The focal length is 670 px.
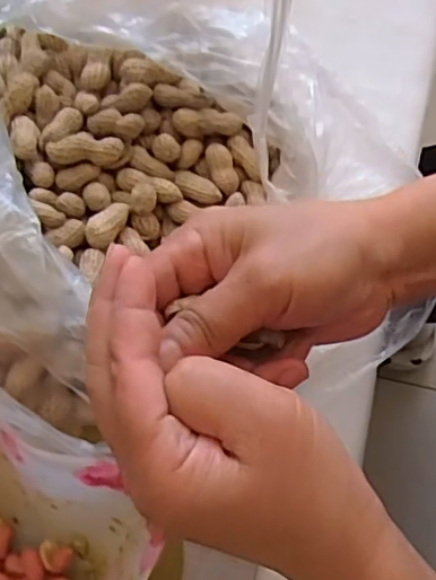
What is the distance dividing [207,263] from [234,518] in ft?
0.315

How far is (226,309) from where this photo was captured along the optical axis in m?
0.249

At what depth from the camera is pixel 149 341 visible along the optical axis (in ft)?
0.763

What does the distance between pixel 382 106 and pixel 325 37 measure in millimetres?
59

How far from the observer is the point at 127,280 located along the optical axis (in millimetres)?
245

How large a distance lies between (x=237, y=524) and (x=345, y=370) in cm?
12.5

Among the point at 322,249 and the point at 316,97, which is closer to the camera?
the point at 322,249

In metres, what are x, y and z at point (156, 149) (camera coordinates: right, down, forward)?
(-0.034, -0.079, 0.373)

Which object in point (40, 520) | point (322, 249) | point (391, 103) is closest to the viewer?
point (322, 249)

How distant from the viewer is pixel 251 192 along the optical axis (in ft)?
1.223

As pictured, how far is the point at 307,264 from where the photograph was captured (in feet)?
0.808

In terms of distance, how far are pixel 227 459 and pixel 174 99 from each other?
0.743ft

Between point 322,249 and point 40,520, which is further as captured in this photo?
point 40,520

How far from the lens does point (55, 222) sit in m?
0.347

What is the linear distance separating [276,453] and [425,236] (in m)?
0.109

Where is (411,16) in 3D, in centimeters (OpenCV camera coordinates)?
(12.5, -17.7, 41.8)

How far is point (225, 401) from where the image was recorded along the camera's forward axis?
0.716 feet

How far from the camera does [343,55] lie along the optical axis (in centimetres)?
41.2

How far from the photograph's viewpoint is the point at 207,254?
0.860 feet

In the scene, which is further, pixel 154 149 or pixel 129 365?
pixel 154 149

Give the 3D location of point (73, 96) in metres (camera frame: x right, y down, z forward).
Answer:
(-0.083, -0.113, 0.389)

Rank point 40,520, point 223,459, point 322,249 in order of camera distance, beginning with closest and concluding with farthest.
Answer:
1. point 223,459
2. point 322,249
3. point 40,520

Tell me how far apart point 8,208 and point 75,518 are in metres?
0.156
